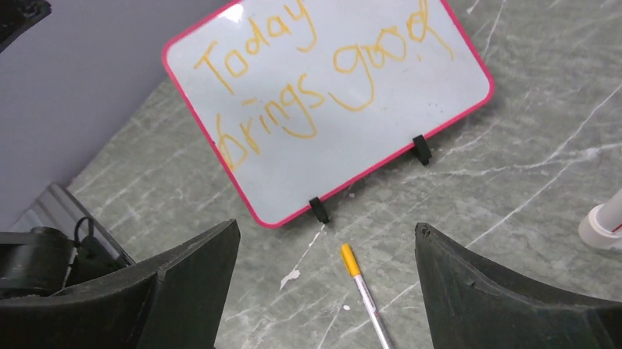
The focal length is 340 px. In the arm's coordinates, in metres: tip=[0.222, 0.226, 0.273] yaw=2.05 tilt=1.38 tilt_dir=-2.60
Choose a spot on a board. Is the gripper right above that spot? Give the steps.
Board: at (316, 80)
Going straight down, the gripper lands at: (408, 312)
Gap right in the picture: about -0.076 m
Gap up in the picture: about 0.267 m
Picture right, in the arm's axes = (cos(yaw), sin(yaw)) = (cos(2.05), sin(2.05)) = (-0.461, 0.887)
Picture up, in the arm's axes = (-sin(yaw), cos(yaw)) = (-0.887, -0.461)
Move = gap right * picture right + gap up * picture up = -0.076 * (-0.461, 0.887) + 0.267 * (-0.887, -0.461) = (-0.202, -0.190) m
Target = tip + move = (0.222, 0.226) + (-0.202, -0.190) = (0.020, 0.036) m
Distance to move = sqrt((-0.202)^2 + (-0.190)^2) = 0.277 m
Lined up (within 0.02 m)? 0.277 >= 0.02, so no
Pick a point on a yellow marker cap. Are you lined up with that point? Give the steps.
Yellow marker cap: at (346, 250)
Going straight down, the gripper lands at: (408, 312)
Gap right in the picture: about -0.067 m
Gap up in the picture: about 0.073 m
Picture right, in the arm's axes = (cos(yaw), sin(yaw)) = (cos(2.05), sin(2.05)) = (-0.461, 0.887)
Picture up, in the arm's axes = (-sin(yaw), cos(yaw)) = (-0.887, -0.461)
Move = gap right * picture right + gap up * picture up = -0.067 * (-0.461, 0.887) + 0.073 * (-0.887, -0.461) = (-0.034, -0.093) m
Target = tip + move = (0.222, 0.226) + (-0.034, -0.093) = (0.188, 0.133) m
Distance to move = sqrt((-0.034)^2 + (-0.093)^2) = 0.099 m
Lined up (within 0.02 m)? 0.099 >= 0.02, so no
